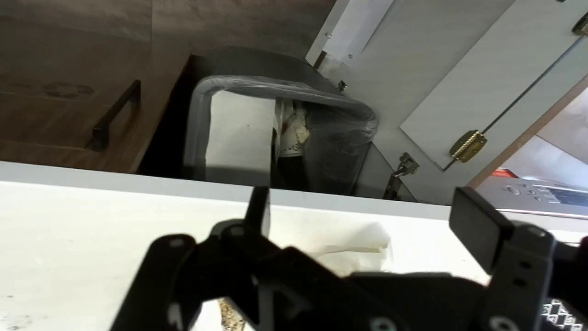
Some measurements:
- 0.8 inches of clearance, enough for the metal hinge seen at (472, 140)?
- no
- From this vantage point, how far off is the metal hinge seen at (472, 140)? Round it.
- The metal hinge seen at (472, 140) appears at a camera distance of 21 inches.
